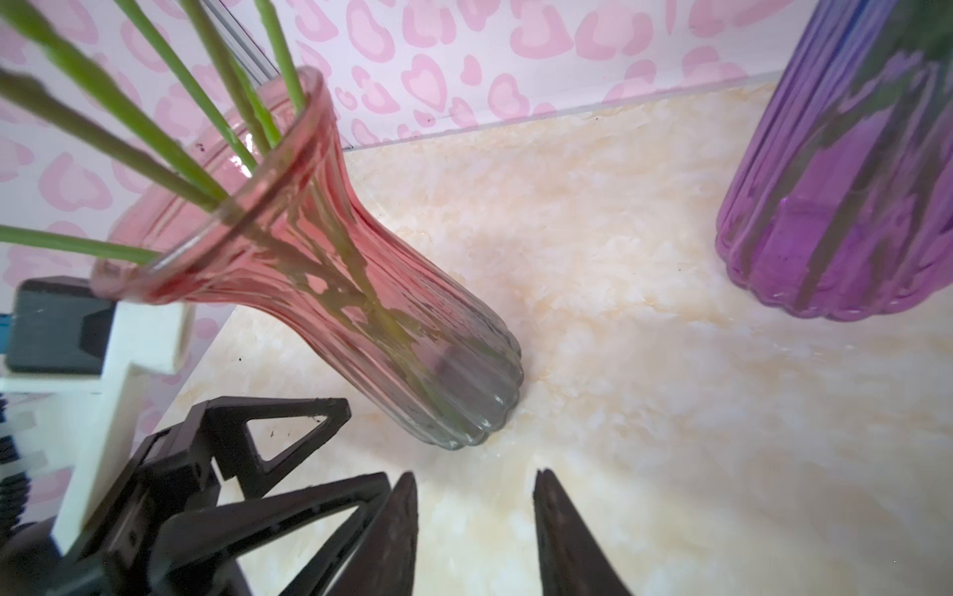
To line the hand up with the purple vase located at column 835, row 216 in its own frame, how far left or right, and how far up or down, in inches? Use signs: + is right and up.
6.8, 2.0
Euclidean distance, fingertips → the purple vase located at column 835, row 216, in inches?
7.9
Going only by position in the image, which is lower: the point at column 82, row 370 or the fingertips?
the fingertips
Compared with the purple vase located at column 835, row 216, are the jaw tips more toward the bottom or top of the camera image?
bottom
